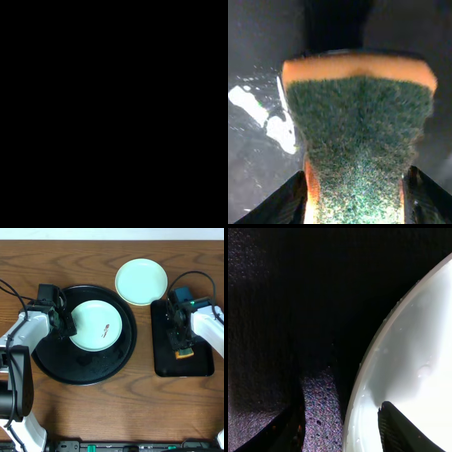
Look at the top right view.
Side offset from my fingertips to the green-and-orange sponge @ (359, 124)? Measure in m. Format: JSON Positive means left. Answer: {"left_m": -0.003}
What depth does the camera see the green-and-orange sponge @ (359, 124) at? Measure in m. Format: JSON Answer: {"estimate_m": 0.072}
